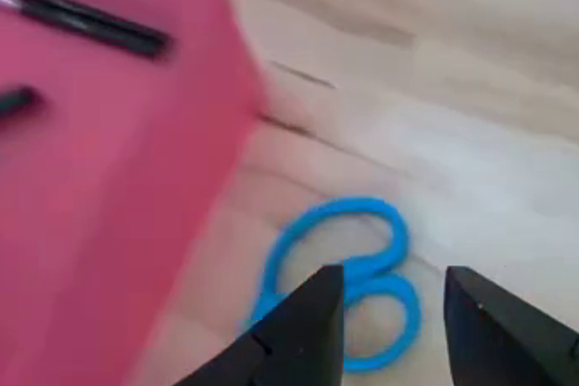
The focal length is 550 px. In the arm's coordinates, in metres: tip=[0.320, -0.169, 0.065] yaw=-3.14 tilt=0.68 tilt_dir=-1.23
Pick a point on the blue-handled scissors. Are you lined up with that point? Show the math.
Blue-handled scissors: pixel (371, 278)
Spot straight below the gripper: (437, 311)
Gap right in the picture ~ -0.021 m
Gap up in the picture ~ 0.010 m
Picture right, in the arm's axes = (cos(yaw), sin(yaw)) = (cos(-3.14), sin(-3.14)) = (-1.000, -0.002)
Picture up, in the arm's axes = (-sin(yaw), cos(yaw)) = (0.002, -1.000)
Move = gap right * picture right + gap up * picture up = -0.021 * (-1.000, -0.002) + 0.010 * (0.002, -1.000) = (0.021, -0.010) m
Goal = tip + move = (0.320, -0.169) + (0.021, -0.010) = (0.341, -0.179) m
Length of the move = sqrt(0.021**2 + (-0.010)**2) = 0.023 m
Lined up (within 0.02 m)? 0.023 >= 0.02, so no
